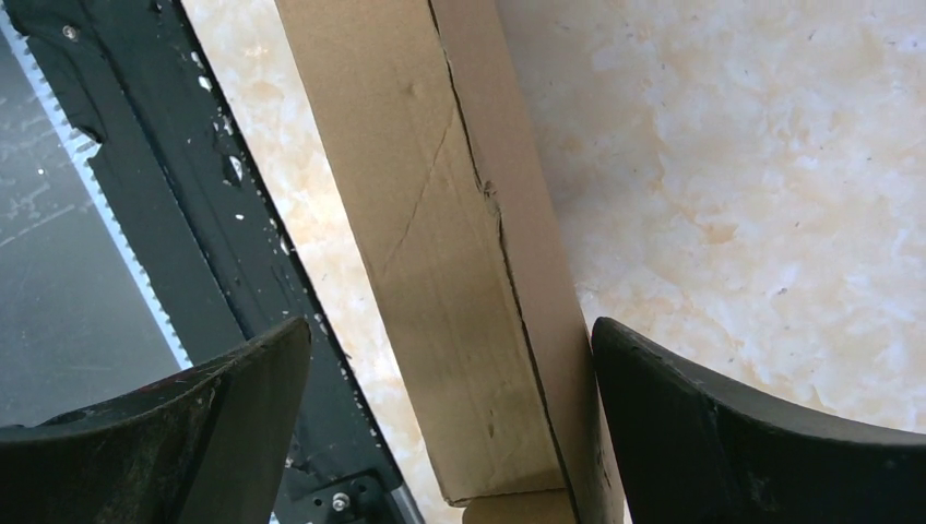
Question: Lateral offset direction of the box seen at (403,60) relative to the TCP: left or right?
[1] right
[2] left
Answer: [2]

Question: How far forward is the box seen at (403,60), measured from the fingertips along where the gripper points?
[1] 0.232 m
[2] 0.048 m
[3] 0.106 m
Answer: [2]

